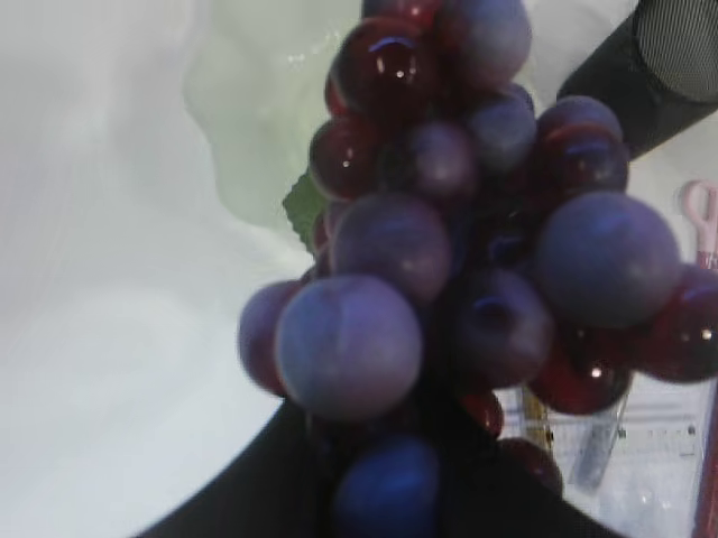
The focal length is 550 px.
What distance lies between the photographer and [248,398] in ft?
1.15

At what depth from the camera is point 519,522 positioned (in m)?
0.06

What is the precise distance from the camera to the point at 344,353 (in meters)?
0.07

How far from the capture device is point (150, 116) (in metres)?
0.38

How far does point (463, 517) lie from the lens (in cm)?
6.5

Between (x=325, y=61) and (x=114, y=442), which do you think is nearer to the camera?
(x=114, y=442)

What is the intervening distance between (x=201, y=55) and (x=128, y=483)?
26.2 cm

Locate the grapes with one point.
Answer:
(471,258)

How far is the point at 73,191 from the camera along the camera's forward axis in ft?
1.19

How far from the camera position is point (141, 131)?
14.81 inches

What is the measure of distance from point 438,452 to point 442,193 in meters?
0.04

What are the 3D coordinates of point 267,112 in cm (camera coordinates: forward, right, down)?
(38.1, -6.4, -9.5)

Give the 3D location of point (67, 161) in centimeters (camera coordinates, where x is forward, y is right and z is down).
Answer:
(36.6, -19.2, -5.9)

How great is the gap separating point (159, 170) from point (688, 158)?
38.9 centimetres

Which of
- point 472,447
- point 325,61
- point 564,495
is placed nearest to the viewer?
point 472,447

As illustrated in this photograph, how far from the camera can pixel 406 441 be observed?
3.19 inches

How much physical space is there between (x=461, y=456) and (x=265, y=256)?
0.30 meters

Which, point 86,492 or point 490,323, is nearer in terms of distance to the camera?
point 490,323
